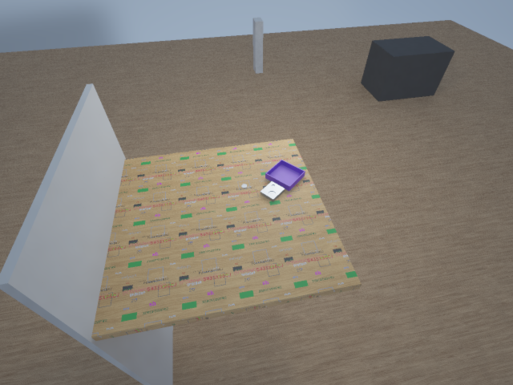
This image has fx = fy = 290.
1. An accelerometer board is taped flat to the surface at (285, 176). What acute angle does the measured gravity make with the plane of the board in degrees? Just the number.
90
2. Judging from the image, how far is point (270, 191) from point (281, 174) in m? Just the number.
0.11
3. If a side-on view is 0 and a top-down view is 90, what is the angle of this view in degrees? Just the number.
47
